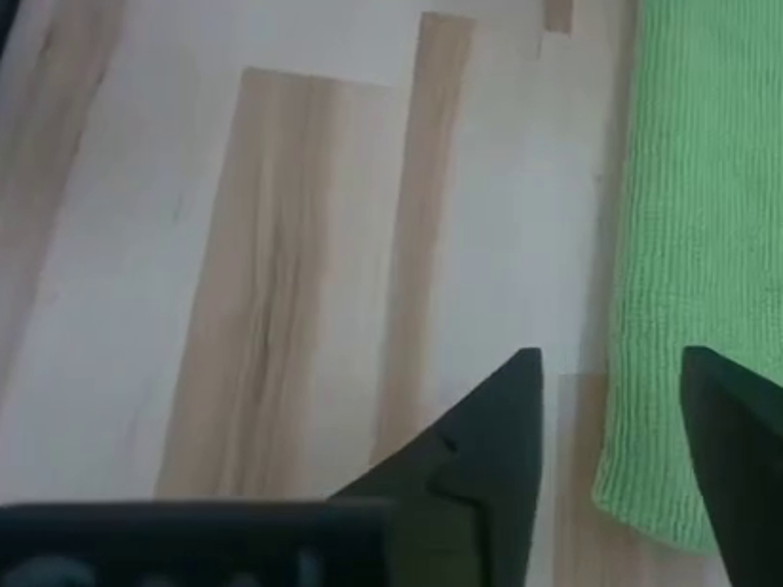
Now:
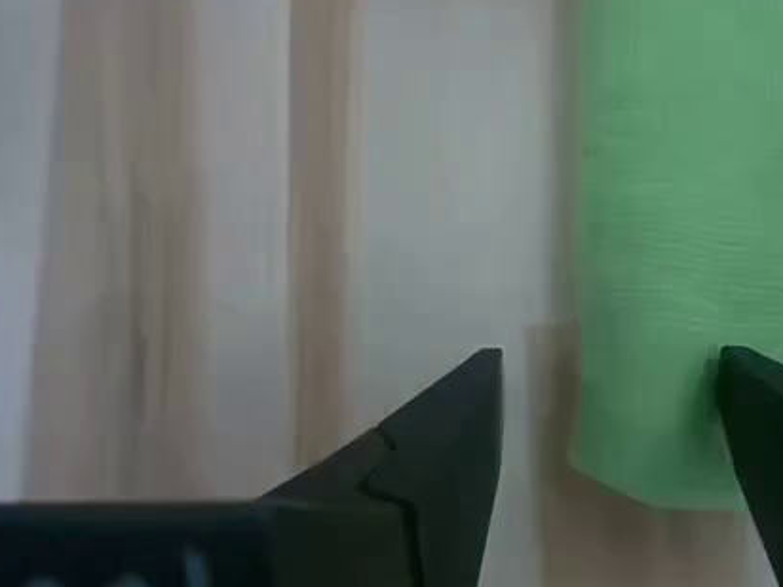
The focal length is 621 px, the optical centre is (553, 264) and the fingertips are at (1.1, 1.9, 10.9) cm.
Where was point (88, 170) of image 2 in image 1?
[241, 209]
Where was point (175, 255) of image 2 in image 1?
[300, 284]
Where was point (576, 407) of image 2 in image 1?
[599, 449]
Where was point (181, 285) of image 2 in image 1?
[302, 309]
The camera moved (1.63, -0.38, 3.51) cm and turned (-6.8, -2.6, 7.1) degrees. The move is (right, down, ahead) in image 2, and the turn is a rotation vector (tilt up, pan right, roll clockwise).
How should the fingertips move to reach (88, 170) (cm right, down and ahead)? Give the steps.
Match in image 1: (241, 209)
Lens distortion: small
Corrected for the turn = (241, 209) rotated by (6.8, 2.6, -7.1) degrees = (263, 173)
Parallax in x = 263 − 88 = 175 px
Pixels from centre = 263 − 553 = -290 px
Depth = (focal length × move right − pixels from centre × move ahead) ÷ parallax = (621 × 1.63 − (-290) × 3.51) ÷ 175 = (1012.23 − (-1017.9)) ÷ 175 = 2030.13 ÷ 175 = 11.6 cm
Right of the camera = (x − centre x) × depth ÷ focal length = (88 − 553) × 11.6 ÷ 621 = -8.7 cm
Down from the camera = (y − centre y) × depth ÷ focal length = (170 − 264) × 11.6 ÷ 621 = -1.8 cm
Offset = (right, down, depth) − fingertips = (-8.7, -1.8, 11.6) − (1.1, 1.9, 10.9) = (-9.8, -3.7, 0.7) cm
Between the fingers? no
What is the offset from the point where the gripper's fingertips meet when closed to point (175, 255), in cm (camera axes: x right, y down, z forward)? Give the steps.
Match in image 1: (300, 284)
Lens distortion: small
Corrected for the turn = (300, 284) rotated by (6.8, 2.6, -7.1) degrees = (332, 240)
Parallax in x = 332 − 175 = 157 px
Pixels from centre = 332 − 553 = -221 px
Depth = (focal length × move right − pixels from centre × move ahead) ÷ parallax = (621 × 1.63 − (-221) × 3.51) ÷ 157 = (1012.23 − (-775.71)) ÷ 157 = 1787.94 ÷ 157 = 11.4 cm
Right of the camera = (x − centre x) × depth ÷ focal length = (175 − 553) × 11.4 ÷ 621 = -6.9 cm
Down from the camera = (y − centre y) × depth ÷ focal length = (255 − 264) × 11.4 ÷ 621 = -0.2 cm
Offset = (right, down, depth) − fingertips = (-6.9, -0.2, 11.4) − (1.1, 1.9, 10.9) = (-8.0, -2.1, 0.5) cm
Between the fingers? no
